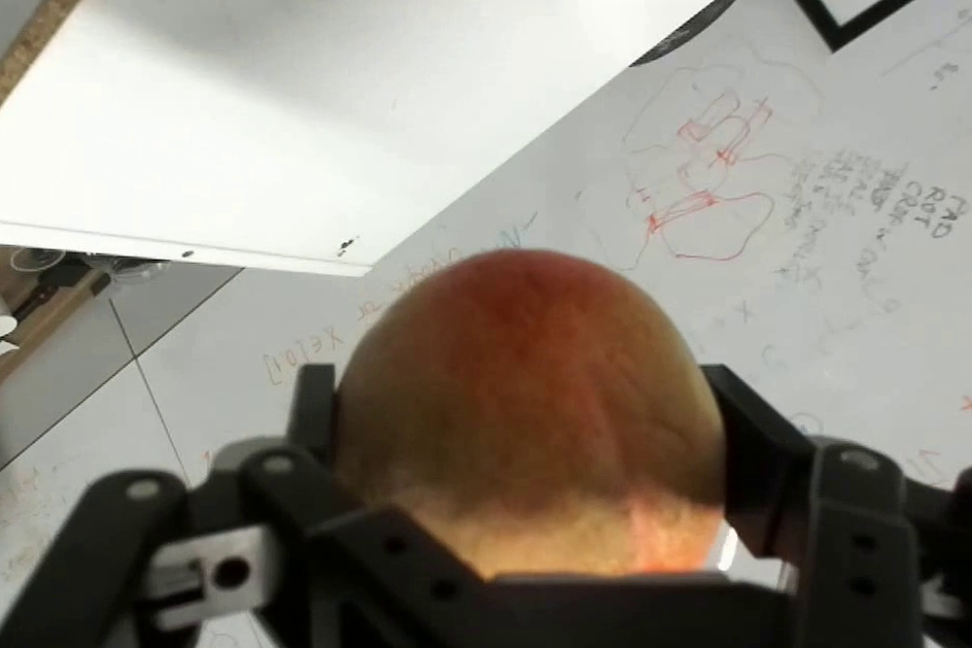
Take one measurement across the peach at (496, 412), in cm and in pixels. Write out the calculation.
Actual size ~ 7.2 cm
Edges: (338, 415), (719, 409)
Size in the image = sqrt((719 - 338)**2 + (415 - 409)**2) = 381 px
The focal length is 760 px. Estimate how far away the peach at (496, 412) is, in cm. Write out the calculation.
Depth = focal length * actual size / size in the image = 760 * 7.2 / 381 = 14.4 cm
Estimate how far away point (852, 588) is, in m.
0.08
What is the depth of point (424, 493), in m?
0.13
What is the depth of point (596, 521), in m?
0.13
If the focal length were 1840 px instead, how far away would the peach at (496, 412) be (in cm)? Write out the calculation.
Depth = focal length * actual size / size in the image = 1840 * 7.2 / 381 = 34.8 cm
